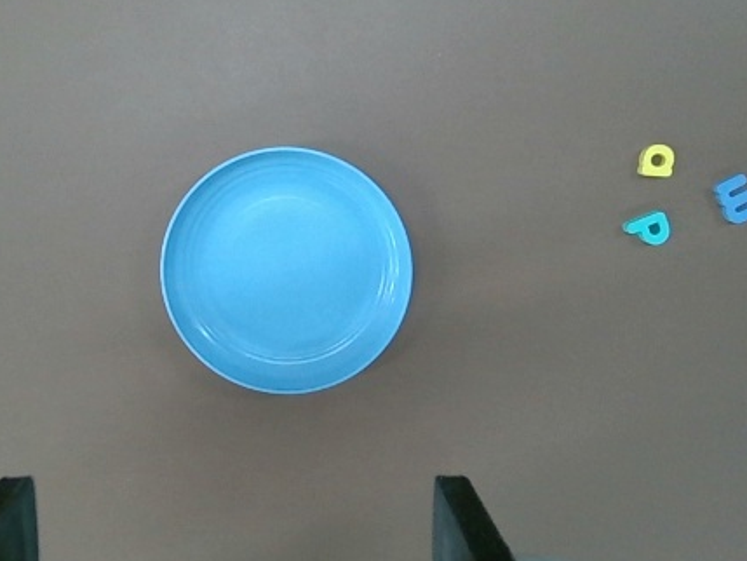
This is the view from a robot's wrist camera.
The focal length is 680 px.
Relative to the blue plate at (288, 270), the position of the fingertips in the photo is lower.
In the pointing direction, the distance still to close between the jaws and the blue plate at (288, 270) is 386mm.
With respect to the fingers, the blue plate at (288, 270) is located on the right.
